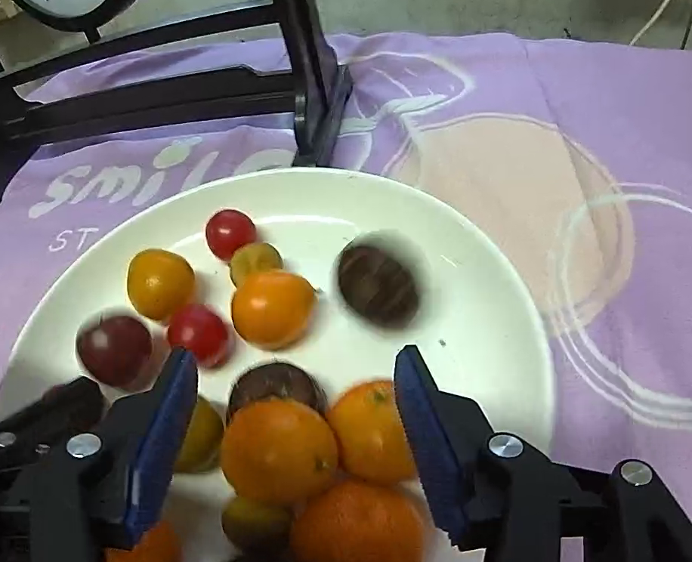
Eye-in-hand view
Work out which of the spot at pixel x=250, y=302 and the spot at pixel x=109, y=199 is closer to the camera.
spot at pixel x=250, y=302
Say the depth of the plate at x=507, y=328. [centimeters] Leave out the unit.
18.9
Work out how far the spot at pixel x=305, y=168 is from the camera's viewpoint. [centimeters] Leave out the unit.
26.4
